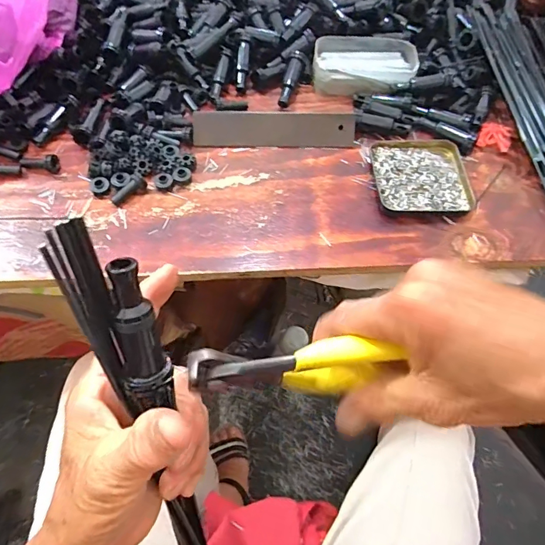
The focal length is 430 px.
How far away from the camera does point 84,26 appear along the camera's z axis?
50.6cm

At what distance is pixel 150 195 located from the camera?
43.3 cm

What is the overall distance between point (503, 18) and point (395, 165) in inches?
10.50

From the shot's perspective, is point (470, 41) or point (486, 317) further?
point (470, 41)

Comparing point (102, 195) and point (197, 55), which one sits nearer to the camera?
point (102, 195)

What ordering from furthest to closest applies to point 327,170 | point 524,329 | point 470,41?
point 470,41 > point 327,170 > point 524,329

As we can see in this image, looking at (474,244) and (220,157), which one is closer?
(474,244)

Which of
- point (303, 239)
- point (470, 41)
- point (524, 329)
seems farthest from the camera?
point (470, 41)

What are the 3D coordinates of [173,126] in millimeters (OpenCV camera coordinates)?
(-109, -160, 466)

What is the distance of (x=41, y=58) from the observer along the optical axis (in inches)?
18.57

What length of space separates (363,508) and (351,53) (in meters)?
0.54

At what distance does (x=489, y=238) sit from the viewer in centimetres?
42.0

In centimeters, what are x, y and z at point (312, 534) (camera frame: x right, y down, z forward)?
(4.7, 31.4, 51.0)

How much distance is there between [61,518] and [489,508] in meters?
1.02

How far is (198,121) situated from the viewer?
466mm

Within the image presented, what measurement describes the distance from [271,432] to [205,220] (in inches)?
28.62

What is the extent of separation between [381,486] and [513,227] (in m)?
0.32

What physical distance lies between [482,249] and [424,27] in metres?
0.30

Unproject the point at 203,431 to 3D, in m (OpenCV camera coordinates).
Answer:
(-0.039, 0.090, 0.241)

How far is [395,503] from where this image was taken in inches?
18.59

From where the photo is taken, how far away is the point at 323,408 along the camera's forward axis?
3.395 feet

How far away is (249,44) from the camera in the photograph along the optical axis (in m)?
0.51

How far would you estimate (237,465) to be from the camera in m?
0.80
